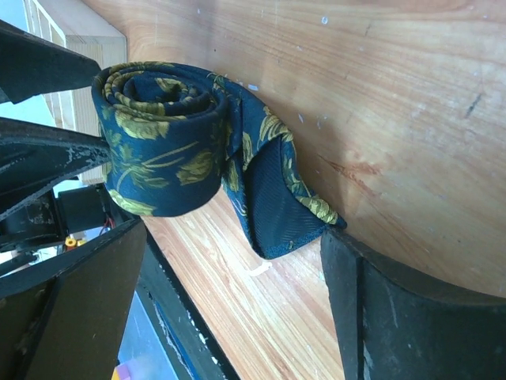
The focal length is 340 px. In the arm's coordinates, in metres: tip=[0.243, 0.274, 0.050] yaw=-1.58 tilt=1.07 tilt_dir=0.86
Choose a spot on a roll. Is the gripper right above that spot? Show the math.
Roll: at (157, 142)
Spot straight below the gripper: (265, 219)
Gap right in the image ≈ -0.021 m
Gap up in the image ≈ 0.038 m
Image right, in the arm's axes = (cos(yaw), sin(yaw)) = (cos(-1.58), sin(-1.58)) = (-0.009, -1.000)
Image up, in the arm's axes = (-sin(yaw), cos(yaw)) = (1.000, -0.009)
Move = gap right · image right + gap up · image up = -0.021 · (-0.009, -1.000) + 0.038 · (1.000, -0.009) = (0.038, 0.021) m
Goal = tip + move = (0.243, 0.274) + (0.038, 0.021) = (0.281, 0.295) m
Length of the move = √(0.038² + 0.021²) = 0.043 m
Lined up (within 0.02 m)? 0.043 ≥ 0.02, so no
